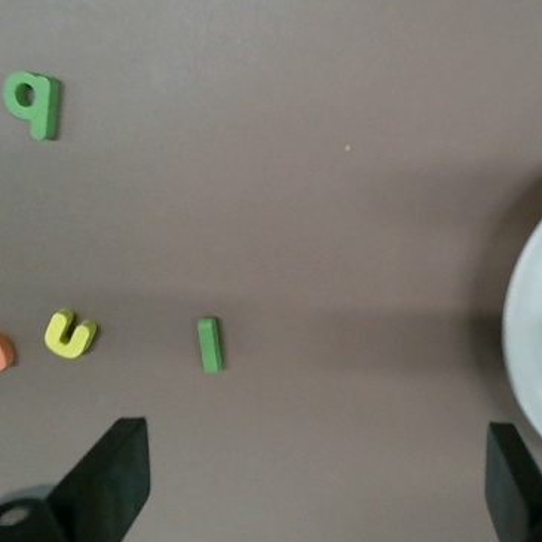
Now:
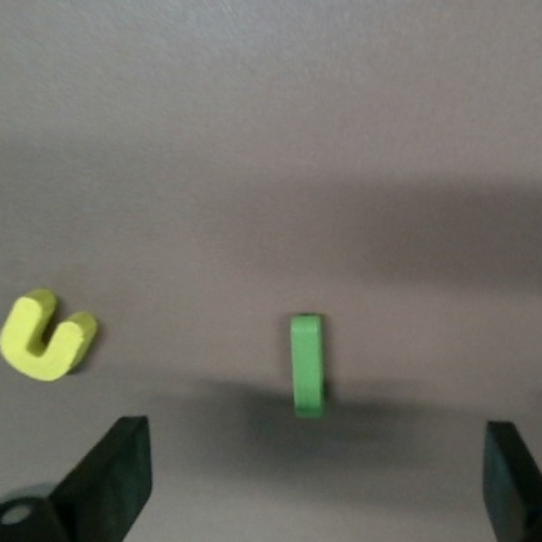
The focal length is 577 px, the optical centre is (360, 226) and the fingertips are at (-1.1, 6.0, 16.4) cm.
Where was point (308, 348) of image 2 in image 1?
[208, 336]
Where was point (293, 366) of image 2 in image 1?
[201, 346]
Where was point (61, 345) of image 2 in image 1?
[78, 338]
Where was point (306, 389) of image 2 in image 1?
[209, 359]
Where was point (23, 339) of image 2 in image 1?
[57, 335]
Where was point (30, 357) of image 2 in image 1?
[61, 345]
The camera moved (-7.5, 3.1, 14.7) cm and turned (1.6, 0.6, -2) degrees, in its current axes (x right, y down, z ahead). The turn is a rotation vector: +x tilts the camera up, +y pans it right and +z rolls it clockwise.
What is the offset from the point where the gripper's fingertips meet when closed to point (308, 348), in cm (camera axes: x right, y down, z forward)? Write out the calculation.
In image 1: (208, 336)
Lens distortion: small
With the camera's turn undone = (208, 336) rotated by (-1.6, -0.6, 2) degrees = (197, 348)
Parallax in x = 197 - 308 = -111 px
Pixels from centre = 197 - 360 = -163 px
Depth = (focal length * move right - pixels from centre * move ahead) / parallax = (577 * (-7.5) - (-163) * 14.7) / (-111) = (-4327.5 - (-2396.1)) / (-111) = -1931.4 / (-111) = 17.4 cm
Right of the camera = (x - centre x) * depth / focal length = (308 - 360) * 17.4 / 577 = -1.6 cm
Down from the camera = (y - centre y) * depth / focal length = (348 - 226) * 17.4 / 577 = 3.7 cm
From the fingertips = (right, down, depth) - fingertips = (-1.6, 3.7, 17.4) - (-1.1, 6.0, 16.4) = (-0.5, -2.3, 1.0) cm
Is that point where the fingertips would close? no
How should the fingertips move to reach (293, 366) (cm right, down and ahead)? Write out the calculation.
In image 1: (201, 346)
Lens distortion: small
With the camera's turn undone = (201, 346) rotated by (-1.6, -0.6, 2) degrees = (189, 357)
Parallax in x = 189 - 293 = -104 px
Pixels from centre = 189 - 360 = -171 px
Depth = (focal length * move right - pixels from centre * move ahead) / parallax = (577 * (-7.5) - (-171) * 14.7) / (-104) = (-4327.5 - (-2513.7)) / (-104) = -1813.8 / (-104) = 17.4 cm
Right of the camera = (x - centre x) * depth / focal length = (293 - 360) * 17.4 / 577 = -2.0 cm
Down from the camera = (y - centre y) * depth / focal length = (366 - 226) * 17.4 / 577 = 4.2 cm
From the fingertips = (right, down, depth) - fingertips = (-2.0, 4.2, 17.4) - (-1.1, 6.0, 16.4) = (-0.9, -1.8, 1.0) cm
Is that point where the fingertips would close? maybe
